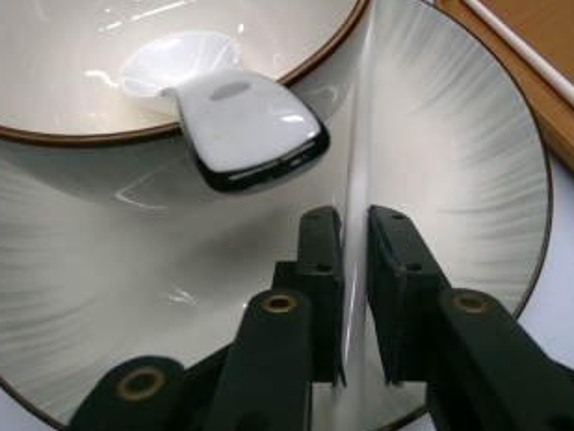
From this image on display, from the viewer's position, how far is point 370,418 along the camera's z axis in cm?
7.8

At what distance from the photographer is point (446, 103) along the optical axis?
0.148 meters

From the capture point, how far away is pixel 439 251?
0.412 feet

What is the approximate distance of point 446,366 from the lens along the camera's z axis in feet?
0.216

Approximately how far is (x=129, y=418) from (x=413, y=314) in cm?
4.8

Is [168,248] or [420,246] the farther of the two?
[168,248]

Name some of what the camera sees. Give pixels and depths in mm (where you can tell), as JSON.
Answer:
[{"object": "plate", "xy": [56, 294], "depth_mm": 125}, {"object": "spoon", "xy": [242, 125], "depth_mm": 54}, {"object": "bowl", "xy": [30, 162], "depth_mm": 83}, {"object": "white chopstick", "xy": [359, 134]}]

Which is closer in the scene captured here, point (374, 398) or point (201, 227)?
point (374, 398)

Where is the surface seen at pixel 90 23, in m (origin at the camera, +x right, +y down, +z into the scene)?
(-0.063, -0.062, 0.133)

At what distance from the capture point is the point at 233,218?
14.1cm

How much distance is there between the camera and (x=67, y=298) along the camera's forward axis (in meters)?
0.126

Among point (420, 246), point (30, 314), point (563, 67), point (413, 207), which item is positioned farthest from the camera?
point (563, 67)

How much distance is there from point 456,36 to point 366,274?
10.4cm

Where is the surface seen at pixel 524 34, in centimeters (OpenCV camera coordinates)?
(10.9, -8.3, 17.9)

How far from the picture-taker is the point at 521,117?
12.5 centimetres

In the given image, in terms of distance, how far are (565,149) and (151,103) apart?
146 millimetres

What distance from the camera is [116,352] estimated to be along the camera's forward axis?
11.8 centimetres
